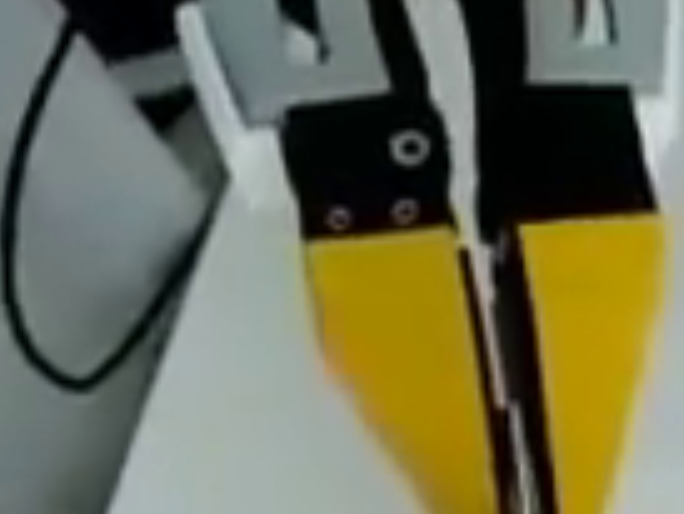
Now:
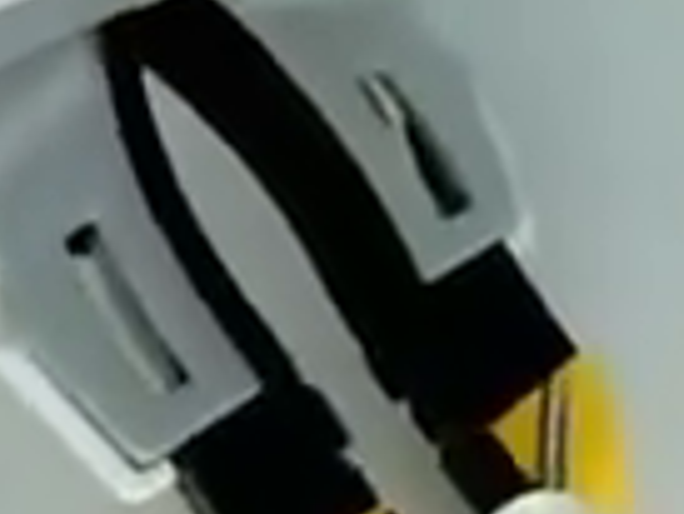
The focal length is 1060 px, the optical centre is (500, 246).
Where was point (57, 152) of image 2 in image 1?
moved
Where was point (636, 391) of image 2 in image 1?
out of view
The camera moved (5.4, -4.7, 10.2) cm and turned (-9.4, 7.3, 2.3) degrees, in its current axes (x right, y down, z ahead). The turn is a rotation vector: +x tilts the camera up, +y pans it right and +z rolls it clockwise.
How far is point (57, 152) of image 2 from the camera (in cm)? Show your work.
Same point in image 1: it moved, so can't triangulate
Estimated depth ≈ 14.1 cm
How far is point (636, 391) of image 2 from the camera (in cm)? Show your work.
Same point in image 1: out of view, so can't triangulate
Estimated depth ≈ 21.7 cm
